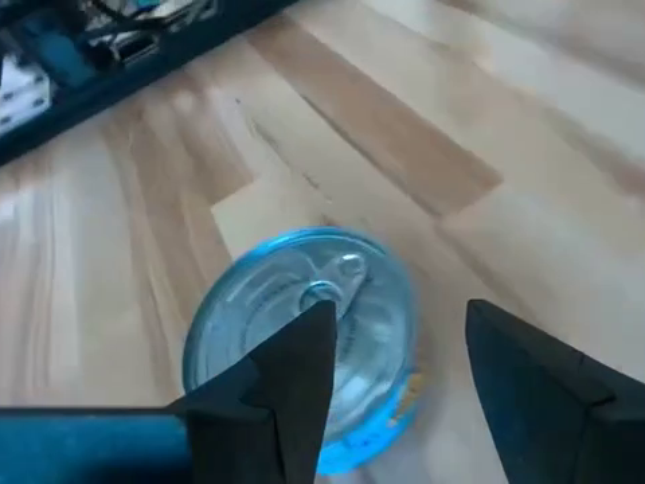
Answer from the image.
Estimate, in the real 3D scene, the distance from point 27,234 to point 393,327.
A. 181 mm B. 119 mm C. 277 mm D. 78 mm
C. 277 mm
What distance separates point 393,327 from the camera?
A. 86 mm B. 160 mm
B. 160 mm
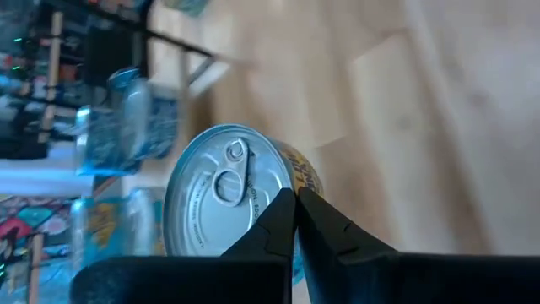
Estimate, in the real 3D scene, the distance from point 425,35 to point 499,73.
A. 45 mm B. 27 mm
A. 45 mm
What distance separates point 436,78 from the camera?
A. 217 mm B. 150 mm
B. 150 mm
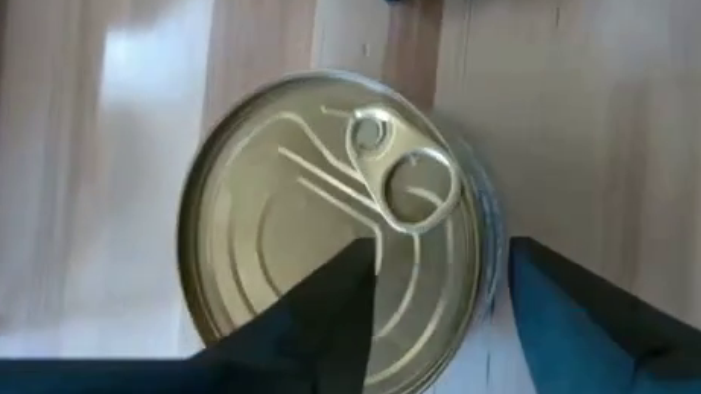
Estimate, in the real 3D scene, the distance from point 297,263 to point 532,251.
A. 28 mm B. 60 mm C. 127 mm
B. 60 mm
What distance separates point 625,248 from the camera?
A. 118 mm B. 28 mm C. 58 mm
A. 118 mm
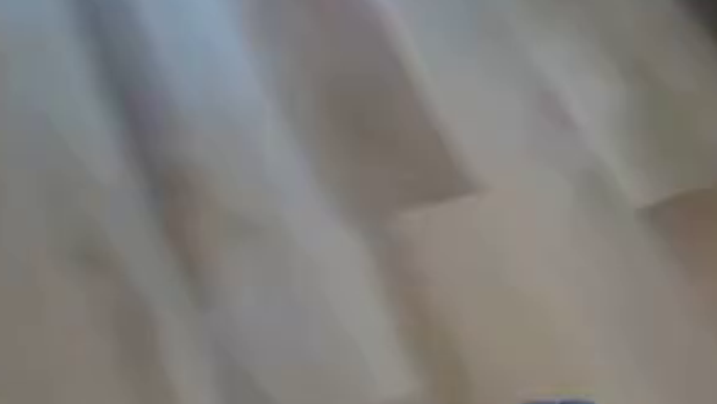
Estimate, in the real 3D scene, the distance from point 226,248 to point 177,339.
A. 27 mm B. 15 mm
A. 27 mm
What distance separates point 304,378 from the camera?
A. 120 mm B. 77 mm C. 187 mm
C. 187 mm
